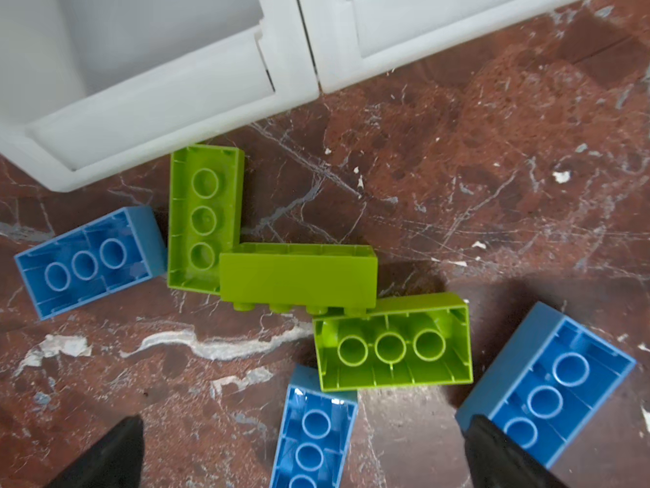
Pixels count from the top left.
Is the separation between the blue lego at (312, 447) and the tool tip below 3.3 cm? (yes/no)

no

